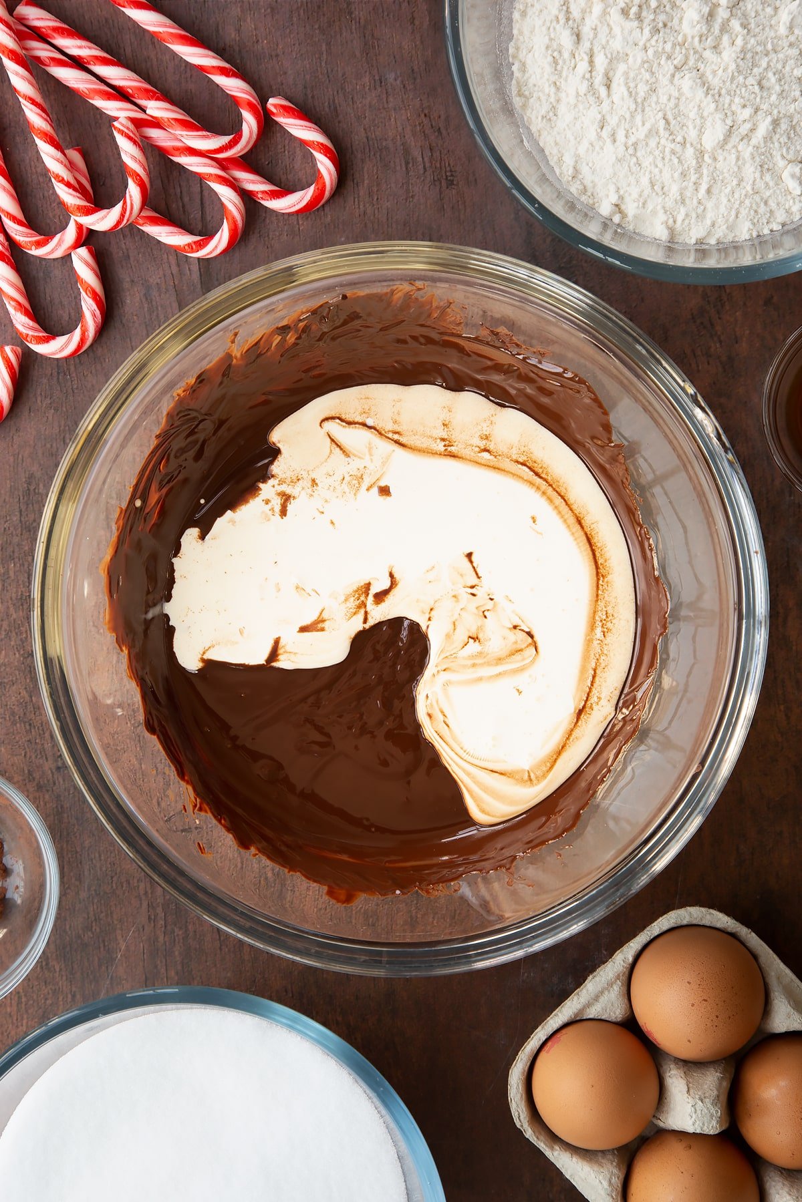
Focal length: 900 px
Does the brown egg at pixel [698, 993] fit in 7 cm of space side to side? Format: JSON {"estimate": true}
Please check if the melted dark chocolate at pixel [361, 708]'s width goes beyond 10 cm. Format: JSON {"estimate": true}
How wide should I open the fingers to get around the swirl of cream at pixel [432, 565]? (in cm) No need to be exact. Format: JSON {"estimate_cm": 14}
